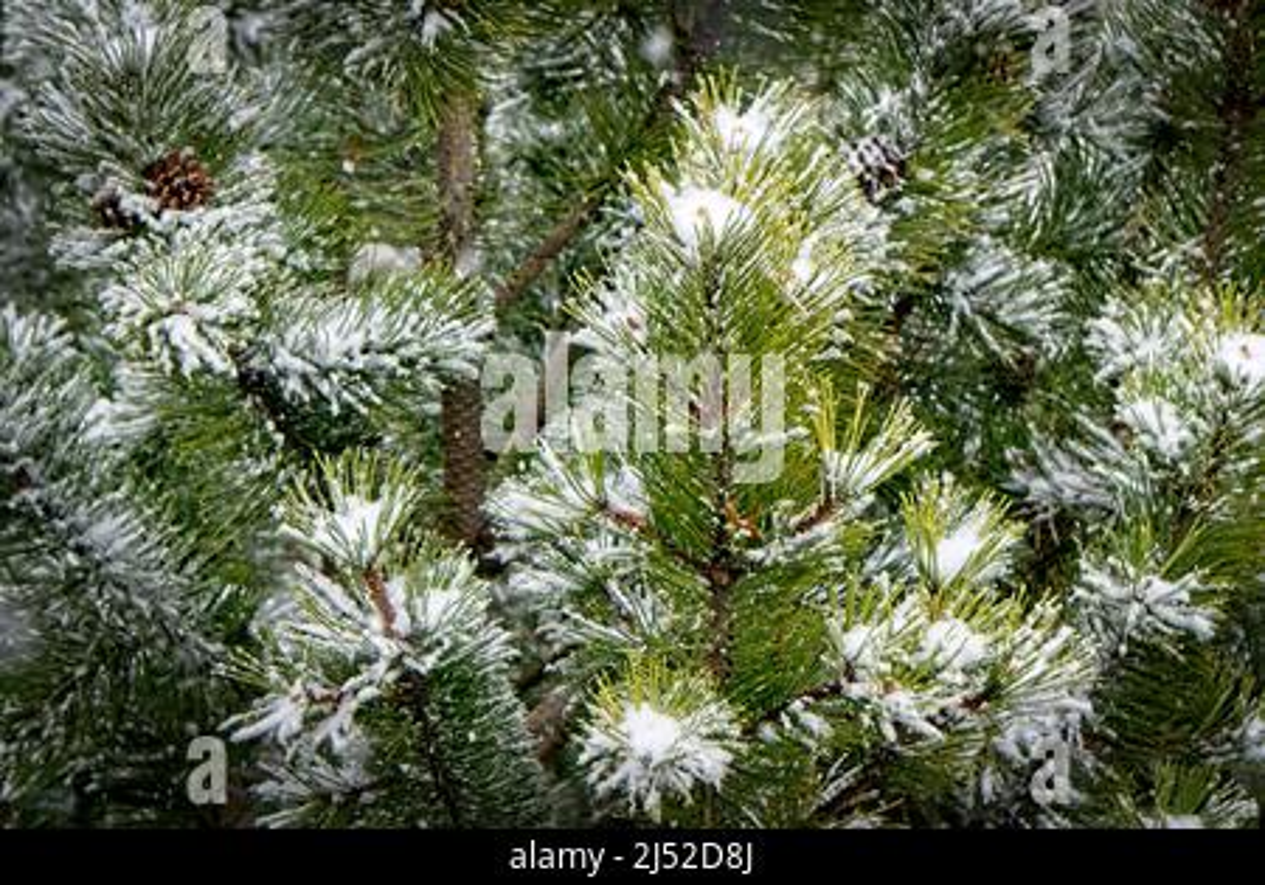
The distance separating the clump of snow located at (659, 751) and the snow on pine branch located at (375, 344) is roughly 46 centimetres.
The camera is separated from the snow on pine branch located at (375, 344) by 187 centimetres.
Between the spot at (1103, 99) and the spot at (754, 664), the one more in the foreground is the spot at (754, 664).
